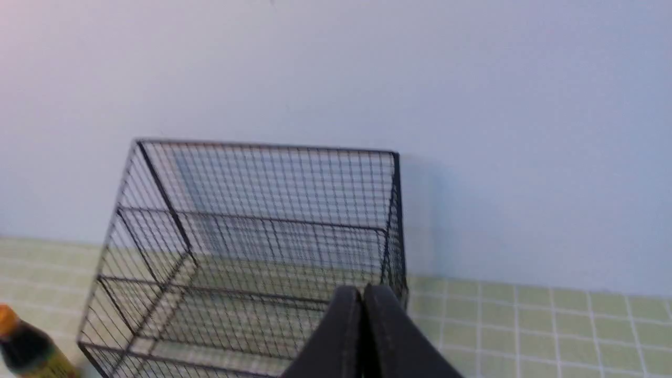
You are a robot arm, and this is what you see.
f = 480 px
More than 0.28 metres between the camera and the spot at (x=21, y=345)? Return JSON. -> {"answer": true}
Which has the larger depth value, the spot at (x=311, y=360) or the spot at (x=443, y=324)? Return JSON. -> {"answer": "spot at (x=443, y=324)"}
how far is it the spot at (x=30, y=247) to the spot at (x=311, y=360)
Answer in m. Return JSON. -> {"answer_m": 0.978}
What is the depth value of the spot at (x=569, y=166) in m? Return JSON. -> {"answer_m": 0.550}
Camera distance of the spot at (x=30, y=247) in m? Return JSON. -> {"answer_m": 0.873}
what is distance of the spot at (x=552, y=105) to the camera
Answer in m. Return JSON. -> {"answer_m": 0.505}
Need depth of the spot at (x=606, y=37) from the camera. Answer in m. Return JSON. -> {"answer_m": 0.446}
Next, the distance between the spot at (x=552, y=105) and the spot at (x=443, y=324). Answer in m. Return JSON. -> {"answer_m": 0.322}
